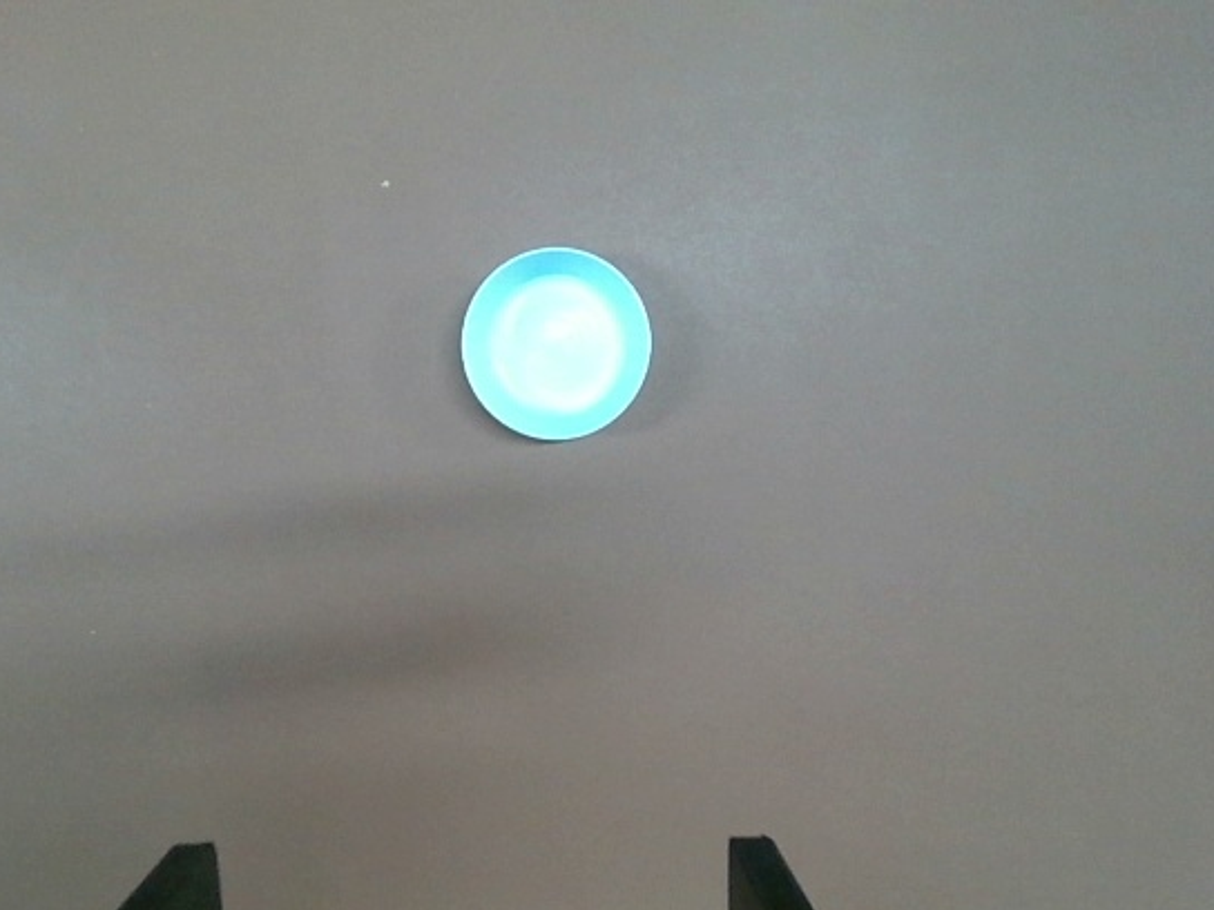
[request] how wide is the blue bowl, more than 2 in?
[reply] Yes
